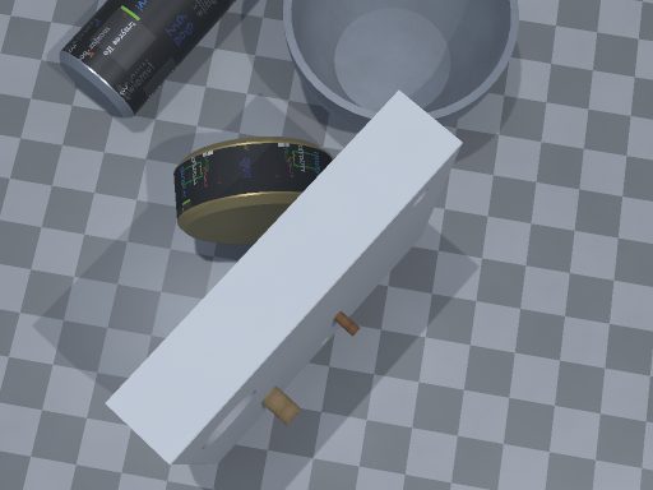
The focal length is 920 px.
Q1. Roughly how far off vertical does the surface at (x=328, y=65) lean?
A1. 42°

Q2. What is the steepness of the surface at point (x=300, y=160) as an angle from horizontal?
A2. 36°

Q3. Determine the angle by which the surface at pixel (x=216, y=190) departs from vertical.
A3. 66°

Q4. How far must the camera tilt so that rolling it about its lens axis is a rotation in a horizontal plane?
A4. 13°

